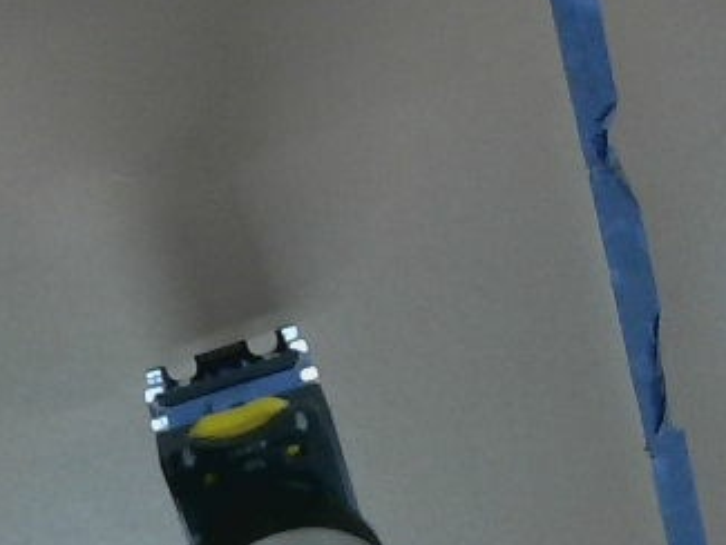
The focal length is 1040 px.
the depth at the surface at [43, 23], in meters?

0.194 m.

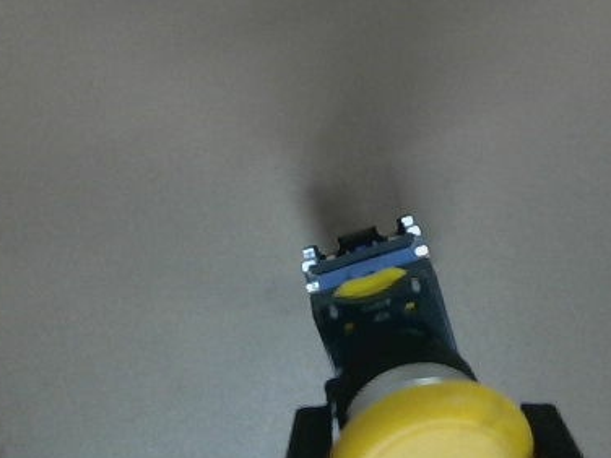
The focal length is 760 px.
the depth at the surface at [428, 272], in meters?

0.180 m.

